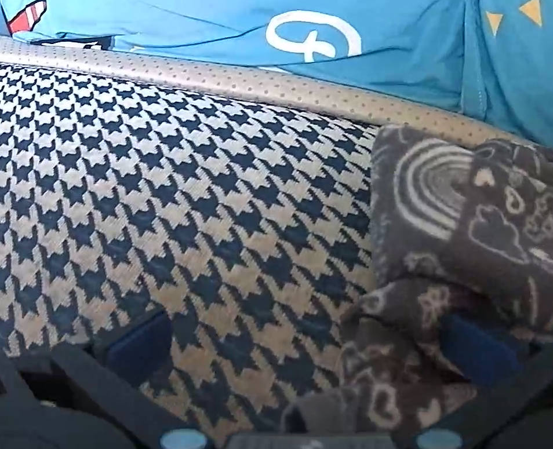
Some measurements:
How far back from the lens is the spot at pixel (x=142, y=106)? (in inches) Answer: 11.7 in
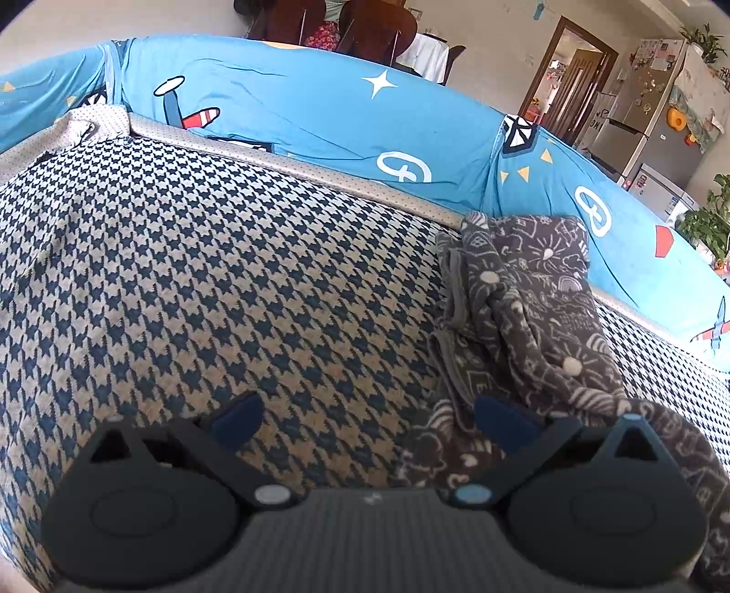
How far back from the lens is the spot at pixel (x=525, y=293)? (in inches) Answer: 11.6 in
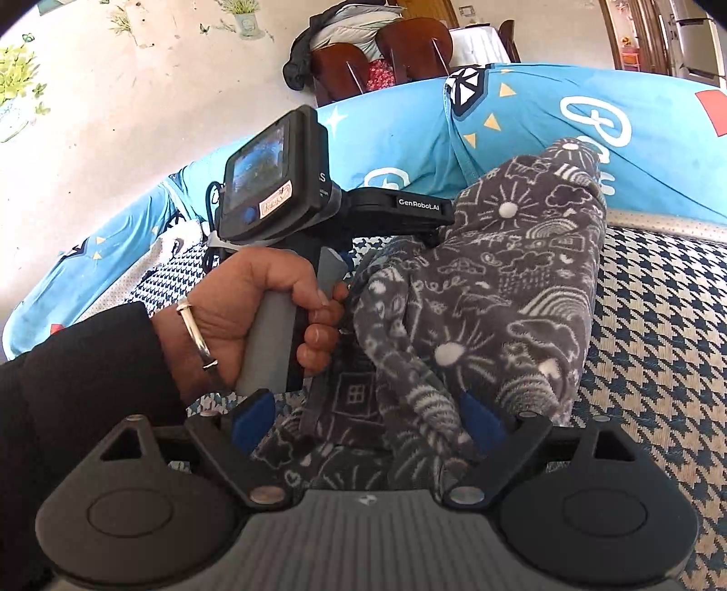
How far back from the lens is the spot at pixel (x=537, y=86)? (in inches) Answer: 11.0 in
